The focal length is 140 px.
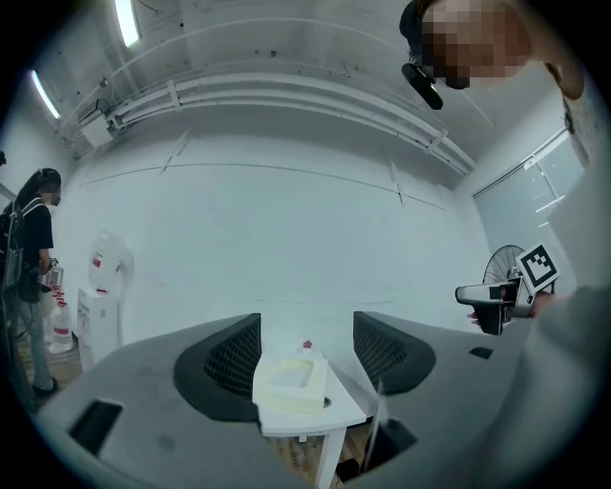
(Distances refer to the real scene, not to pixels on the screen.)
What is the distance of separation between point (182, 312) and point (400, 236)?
5.912ft

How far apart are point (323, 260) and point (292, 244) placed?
23.7cm

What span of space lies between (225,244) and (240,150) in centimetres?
95.4

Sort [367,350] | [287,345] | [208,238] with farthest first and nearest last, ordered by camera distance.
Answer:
[208,238] > [287,345] > [367,350]

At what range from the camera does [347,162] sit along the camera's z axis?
1.350m

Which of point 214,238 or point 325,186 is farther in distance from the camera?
point 325,186

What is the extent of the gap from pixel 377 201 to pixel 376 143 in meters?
1.047

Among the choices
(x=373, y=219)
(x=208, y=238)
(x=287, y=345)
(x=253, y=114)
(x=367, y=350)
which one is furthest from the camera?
(x=253, y=114)

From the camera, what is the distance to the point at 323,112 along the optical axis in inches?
43.70

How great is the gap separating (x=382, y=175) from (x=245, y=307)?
176.5 cm

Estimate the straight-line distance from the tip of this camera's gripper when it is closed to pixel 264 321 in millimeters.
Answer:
861

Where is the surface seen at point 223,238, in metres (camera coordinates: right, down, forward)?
(-0.584, -0.037, 0.921)

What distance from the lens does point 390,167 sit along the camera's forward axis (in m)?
1.484

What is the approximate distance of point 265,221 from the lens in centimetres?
101.0

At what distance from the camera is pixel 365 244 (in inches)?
42.89

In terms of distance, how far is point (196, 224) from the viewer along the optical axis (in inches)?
35.81

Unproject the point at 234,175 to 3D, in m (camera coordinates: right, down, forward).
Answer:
(-0.628, -0.586, 1.089)

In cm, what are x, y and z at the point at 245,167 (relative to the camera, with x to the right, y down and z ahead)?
(-54.6, -67.2, 113.0)

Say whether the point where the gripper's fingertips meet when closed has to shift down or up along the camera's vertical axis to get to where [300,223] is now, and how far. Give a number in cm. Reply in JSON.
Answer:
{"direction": "up", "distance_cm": 20.5}

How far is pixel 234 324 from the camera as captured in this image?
0.227ft

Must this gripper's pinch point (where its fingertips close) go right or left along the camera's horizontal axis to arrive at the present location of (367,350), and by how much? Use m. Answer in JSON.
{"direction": "right", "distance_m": 0.029}

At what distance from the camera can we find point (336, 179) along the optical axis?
4.098 feet

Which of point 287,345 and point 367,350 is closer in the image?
point 367,350

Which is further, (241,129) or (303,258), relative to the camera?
(241,129)

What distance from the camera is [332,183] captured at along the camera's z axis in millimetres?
1221

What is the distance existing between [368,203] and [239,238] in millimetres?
1115

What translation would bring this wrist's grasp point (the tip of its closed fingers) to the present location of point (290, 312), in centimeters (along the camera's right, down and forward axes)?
(-11.5, 38.1, 73.9)
